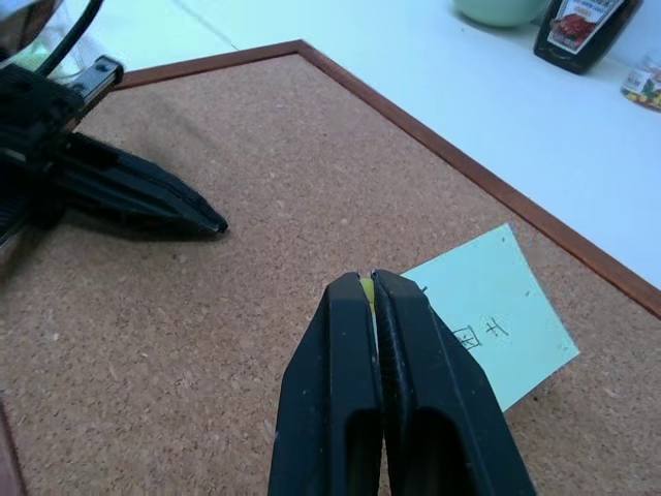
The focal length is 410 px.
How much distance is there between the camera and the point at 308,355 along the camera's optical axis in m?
0.07

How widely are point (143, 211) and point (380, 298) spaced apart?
0.443 ft

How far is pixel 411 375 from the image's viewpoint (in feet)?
0.21

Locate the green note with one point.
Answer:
(495,315)

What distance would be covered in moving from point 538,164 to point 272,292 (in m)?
0.24

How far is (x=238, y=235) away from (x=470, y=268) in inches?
4.73

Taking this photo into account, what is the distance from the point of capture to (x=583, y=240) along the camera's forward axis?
23.9 cm

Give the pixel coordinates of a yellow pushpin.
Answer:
[367, 290]

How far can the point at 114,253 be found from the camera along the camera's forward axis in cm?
19.0

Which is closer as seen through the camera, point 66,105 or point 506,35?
point 66,105

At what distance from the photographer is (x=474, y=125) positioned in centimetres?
33.1

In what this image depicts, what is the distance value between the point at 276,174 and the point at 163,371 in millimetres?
131

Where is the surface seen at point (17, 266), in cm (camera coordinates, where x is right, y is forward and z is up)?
(-13.8, 18.0, -0.8)

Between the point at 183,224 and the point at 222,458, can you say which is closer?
the point at 222,458

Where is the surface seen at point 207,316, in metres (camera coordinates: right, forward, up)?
(-0.051, 0.175, -0.029)

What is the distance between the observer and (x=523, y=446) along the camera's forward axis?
0.16m

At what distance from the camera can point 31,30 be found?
0.482ft

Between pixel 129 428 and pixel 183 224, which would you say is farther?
pixel 183 224

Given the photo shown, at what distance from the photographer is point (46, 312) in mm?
167
